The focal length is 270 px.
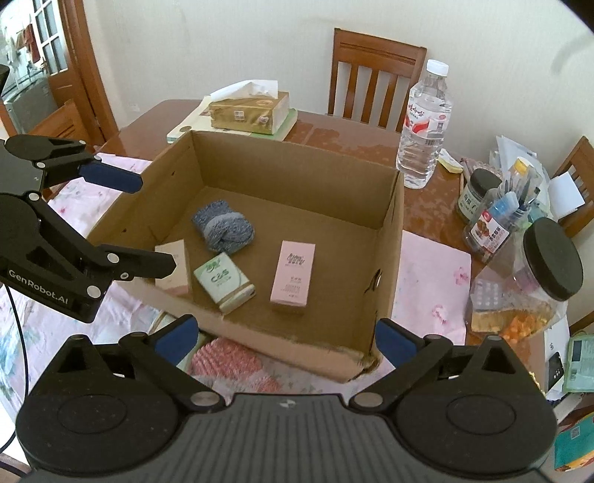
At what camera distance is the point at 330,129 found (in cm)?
53.9

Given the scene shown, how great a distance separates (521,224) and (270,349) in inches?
13.79

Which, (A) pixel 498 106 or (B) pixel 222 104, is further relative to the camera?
(A) pixel 498 106

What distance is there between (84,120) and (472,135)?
2.624 m

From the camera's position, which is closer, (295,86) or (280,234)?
(280,234)

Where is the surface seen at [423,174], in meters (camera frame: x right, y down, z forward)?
(0.225, -0.133, 0.408)

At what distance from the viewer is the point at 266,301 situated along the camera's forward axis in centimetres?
31.1

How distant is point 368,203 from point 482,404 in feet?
1.030

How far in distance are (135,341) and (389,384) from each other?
8.0 cm

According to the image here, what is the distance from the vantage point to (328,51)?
0.963 metres

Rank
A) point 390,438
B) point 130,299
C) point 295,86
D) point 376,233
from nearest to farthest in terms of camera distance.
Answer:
point 390,438 < point 130,299 < point 376,233 < point 295,86

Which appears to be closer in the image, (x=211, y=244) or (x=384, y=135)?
(x=211, y=244)

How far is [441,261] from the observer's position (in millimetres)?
343

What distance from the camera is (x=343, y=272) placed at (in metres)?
0.334

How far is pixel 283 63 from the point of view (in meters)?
1.077

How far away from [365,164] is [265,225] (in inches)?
6.14

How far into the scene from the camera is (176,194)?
14.20 inches

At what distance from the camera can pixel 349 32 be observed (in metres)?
0.838

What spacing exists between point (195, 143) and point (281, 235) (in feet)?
0.594

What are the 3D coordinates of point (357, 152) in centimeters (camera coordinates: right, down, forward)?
(13.3, -19.3, 49.0)

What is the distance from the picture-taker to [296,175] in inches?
13.64

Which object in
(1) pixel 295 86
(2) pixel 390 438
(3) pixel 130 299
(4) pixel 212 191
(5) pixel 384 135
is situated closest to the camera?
(2) pixel 390 438

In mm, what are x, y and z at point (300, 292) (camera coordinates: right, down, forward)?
(14, 39, 286)
